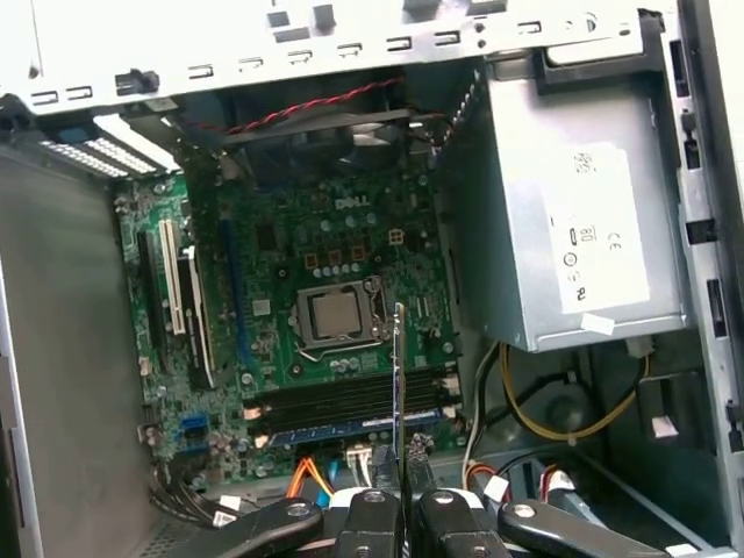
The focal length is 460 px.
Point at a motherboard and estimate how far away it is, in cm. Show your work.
Pixel: (267, 290)
Opposite edges: (134, 324), (448, 290)
Apparent span = √((448 - 134)² + (324 - 290)²) = 316 px
Actual span ≈ 24.4 cm
Depth = focal length · actual span / apparent span = 460 · 24.4 / 316 = 35.5 cm
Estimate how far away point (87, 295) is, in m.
0.31
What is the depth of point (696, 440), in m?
0.22
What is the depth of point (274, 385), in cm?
35.4
